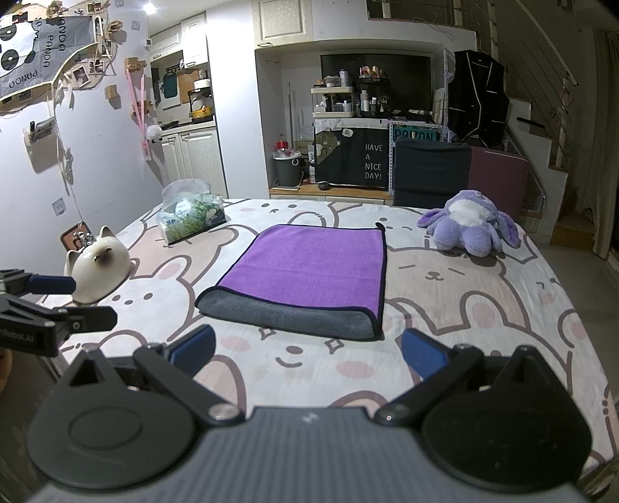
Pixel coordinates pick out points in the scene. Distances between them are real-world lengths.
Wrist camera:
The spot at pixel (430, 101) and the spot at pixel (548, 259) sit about six feet from each other.
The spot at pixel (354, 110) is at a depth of seven feet.
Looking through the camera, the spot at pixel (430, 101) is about seven feet away.
